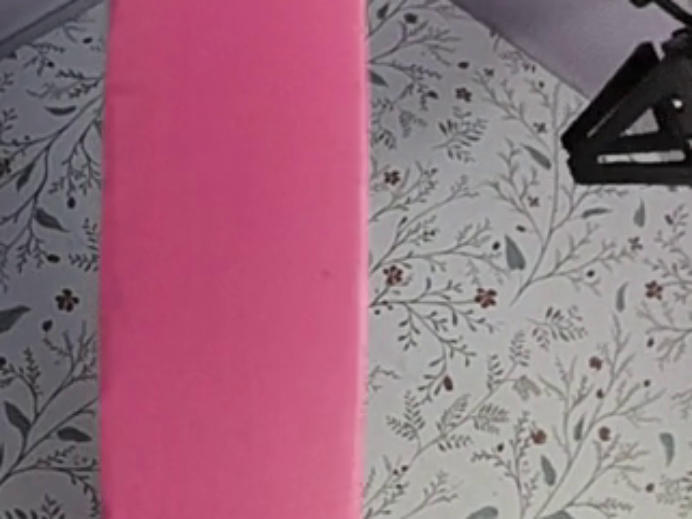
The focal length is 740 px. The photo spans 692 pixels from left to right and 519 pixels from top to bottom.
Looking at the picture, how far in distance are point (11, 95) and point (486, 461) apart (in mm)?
482

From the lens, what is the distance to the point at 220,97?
2.14 inches

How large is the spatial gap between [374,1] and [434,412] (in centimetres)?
41.6

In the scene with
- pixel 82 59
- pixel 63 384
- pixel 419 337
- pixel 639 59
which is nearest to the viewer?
pixel 639 59

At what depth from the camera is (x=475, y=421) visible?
0.518 meters

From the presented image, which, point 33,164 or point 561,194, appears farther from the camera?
point 561,194

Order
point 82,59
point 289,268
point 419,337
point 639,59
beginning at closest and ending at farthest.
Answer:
point 289,268 < point 639,59 < point 419,337 < point 82,59

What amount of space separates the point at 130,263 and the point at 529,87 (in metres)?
0.688

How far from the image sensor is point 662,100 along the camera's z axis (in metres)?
0.326

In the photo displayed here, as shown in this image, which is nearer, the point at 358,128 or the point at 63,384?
the point at 358,128

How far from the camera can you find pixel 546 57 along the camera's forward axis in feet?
2.465

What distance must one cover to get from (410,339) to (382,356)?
26 millimetres

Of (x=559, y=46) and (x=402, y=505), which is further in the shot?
(x=559, y=46)

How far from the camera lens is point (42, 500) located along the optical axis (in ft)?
1.408

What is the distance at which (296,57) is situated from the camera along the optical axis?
0.055 metres

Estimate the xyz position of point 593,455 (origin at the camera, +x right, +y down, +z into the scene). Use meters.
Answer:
(0.187, 0.148, 0.521)

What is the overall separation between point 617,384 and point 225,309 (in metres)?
0.556

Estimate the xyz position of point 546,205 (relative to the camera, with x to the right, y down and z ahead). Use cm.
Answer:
(17.5, -4.3, 62.5)

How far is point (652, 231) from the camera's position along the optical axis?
24.96 inches

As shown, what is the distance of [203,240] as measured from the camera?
0.054 metres

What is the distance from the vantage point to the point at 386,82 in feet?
2.155

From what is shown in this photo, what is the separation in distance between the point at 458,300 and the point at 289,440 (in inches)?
20.28

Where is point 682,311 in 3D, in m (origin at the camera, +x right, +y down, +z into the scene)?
(0.294, 0.051, 0.600)
